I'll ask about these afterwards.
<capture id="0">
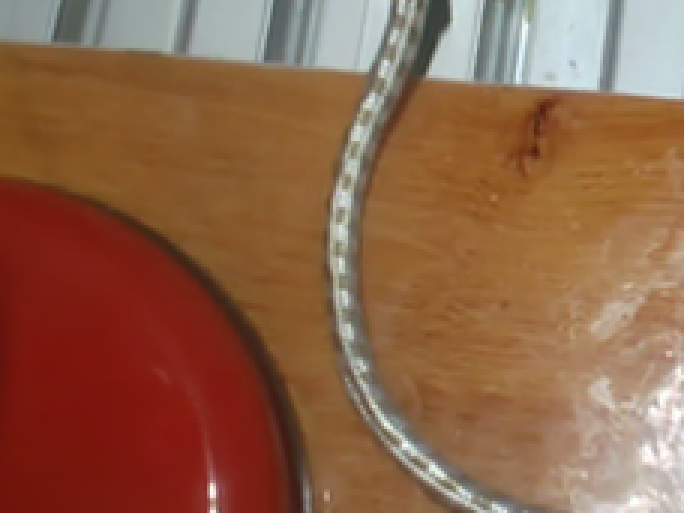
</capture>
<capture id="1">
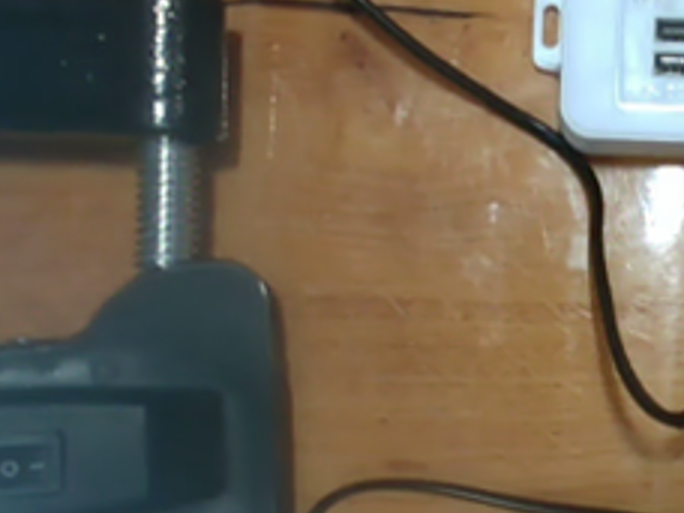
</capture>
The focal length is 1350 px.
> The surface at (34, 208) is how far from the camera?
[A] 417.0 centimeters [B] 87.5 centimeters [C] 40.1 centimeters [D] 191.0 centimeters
[C]
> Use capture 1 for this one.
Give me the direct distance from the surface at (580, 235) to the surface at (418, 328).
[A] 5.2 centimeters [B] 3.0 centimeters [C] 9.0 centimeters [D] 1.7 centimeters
[A]
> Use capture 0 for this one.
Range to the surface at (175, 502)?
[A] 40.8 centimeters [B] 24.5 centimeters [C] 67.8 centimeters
[B]
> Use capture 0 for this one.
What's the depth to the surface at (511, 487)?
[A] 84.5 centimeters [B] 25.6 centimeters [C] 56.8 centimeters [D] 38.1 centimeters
[B]
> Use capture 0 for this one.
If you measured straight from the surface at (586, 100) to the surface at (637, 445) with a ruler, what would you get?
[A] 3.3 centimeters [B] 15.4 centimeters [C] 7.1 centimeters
[C]
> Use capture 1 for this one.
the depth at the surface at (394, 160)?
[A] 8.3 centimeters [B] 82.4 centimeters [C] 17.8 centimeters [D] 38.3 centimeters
[D]
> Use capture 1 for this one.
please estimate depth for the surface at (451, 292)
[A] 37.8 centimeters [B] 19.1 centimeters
[A]
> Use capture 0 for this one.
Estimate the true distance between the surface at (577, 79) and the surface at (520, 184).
2.6 centimeters
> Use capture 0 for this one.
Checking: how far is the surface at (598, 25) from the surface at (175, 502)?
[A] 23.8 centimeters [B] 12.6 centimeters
[B]
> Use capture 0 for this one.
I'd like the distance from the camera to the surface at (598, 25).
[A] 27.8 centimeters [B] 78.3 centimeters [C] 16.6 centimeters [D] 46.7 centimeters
[A]
